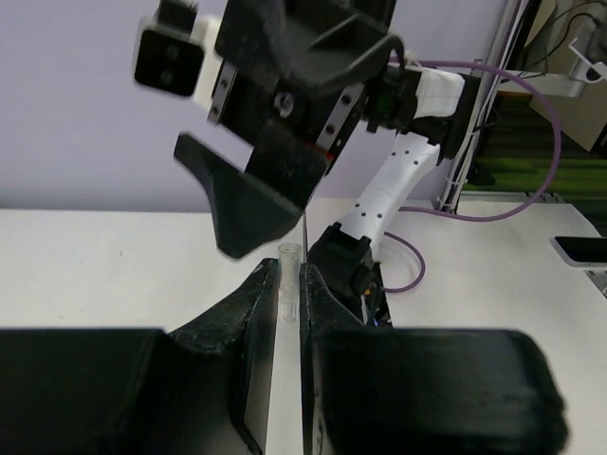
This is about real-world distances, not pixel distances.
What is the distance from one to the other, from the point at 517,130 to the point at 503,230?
272.0 centimetres

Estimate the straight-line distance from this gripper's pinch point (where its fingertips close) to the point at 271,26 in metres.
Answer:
0.11

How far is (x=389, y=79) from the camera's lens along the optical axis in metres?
0.32

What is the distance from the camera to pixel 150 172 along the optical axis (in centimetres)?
75.9

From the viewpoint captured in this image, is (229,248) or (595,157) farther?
(595,157)

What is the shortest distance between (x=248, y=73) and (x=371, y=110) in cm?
13.7

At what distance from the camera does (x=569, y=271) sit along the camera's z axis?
671 millimetres

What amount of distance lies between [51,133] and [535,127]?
11.225ft

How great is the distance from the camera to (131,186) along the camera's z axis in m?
0.78

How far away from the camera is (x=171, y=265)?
2.143ft

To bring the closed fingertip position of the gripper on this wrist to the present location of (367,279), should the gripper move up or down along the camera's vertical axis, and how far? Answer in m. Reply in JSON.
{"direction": "down", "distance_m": 0.047}

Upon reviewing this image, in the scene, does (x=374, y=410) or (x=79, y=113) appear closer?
(x=374, y=410)

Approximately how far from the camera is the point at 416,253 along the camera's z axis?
686 millimetres

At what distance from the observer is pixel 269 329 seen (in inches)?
5.22

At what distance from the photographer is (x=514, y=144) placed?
9.157ft

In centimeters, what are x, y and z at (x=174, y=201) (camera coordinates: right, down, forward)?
(-27.9, -6.4, 80.6)

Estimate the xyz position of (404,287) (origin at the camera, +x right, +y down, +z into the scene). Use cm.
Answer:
(17.1, 9.6, 62.9)

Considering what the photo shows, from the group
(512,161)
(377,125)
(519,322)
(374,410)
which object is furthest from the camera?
(512,161)

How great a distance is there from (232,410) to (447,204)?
78.5 centimetres

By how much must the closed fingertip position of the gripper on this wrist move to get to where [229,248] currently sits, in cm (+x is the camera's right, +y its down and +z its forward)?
(-3.1, -0.8, 3.9)

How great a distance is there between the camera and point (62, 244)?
2.255ft

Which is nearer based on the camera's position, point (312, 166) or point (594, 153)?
point (312, 166)

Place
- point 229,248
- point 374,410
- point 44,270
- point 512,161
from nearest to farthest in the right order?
point 374,410 → point 229,248 → point 44,270 → point 512,161

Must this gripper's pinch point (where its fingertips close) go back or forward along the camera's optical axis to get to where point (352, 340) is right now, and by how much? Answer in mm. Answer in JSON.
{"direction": "back", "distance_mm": 115}

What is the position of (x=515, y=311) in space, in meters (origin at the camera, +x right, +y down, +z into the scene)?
(0.342, 0.130, 0.597)

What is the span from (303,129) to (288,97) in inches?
0.84

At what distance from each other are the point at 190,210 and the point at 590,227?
2.797 ft
